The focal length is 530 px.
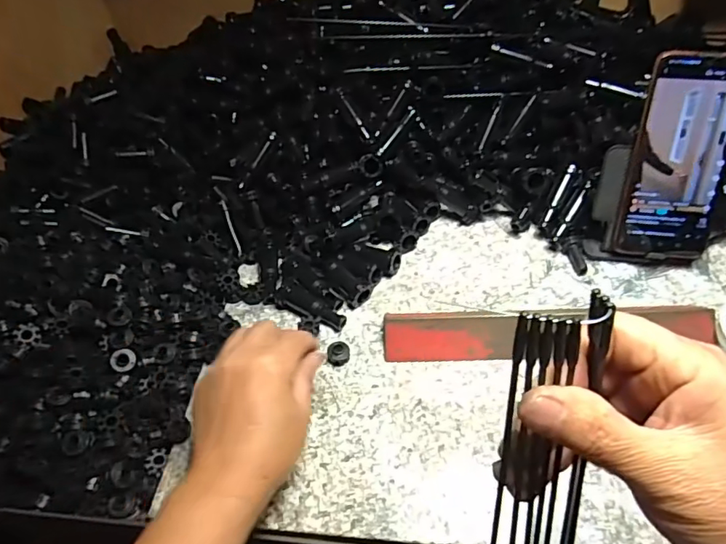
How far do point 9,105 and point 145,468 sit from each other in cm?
41.6

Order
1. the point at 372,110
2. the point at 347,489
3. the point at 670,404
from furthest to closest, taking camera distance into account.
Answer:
the point at 372,110 → the point at 347,489 → the point at 670,404

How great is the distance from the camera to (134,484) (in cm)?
38.5

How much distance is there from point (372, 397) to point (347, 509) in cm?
8.6

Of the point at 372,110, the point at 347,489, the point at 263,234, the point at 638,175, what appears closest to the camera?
the point at 347,489

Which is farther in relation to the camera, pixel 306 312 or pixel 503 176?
pixel 503 176

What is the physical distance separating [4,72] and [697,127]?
66.3 centimetres

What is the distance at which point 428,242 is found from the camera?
0.53 meters

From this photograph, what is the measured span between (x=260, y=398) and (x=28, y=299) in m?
0.25

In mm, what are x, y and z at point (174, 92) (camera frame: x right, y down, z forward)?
(-222, -212, 618)

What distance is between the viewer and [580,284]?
47.8cm

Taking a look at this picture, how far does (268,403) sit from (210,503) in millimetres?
61

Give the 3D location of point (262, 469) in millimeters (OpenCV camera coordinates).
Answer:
(-58, 114, 304)

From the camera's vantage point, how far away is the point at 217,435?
1.016 ft

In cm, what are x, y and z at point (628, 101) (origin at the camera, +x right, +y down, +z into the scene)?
(26.2, -16.8, 51.8)

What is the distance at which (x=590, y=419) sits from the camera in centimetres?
18.6

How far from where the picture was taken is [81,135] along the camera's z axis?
56.9 centimetres

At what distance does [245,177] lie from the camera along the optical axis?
1.762 ft

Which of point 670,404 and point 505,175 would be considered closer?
point 670,404

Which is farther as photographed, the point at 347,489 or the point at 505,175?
the point at 505,175

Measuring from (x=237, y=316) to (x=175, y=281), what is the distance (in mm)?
63

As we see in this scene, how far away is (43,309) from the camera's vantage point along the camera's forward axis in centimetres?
43.1

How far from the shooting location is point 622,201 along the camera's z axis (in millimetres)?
467
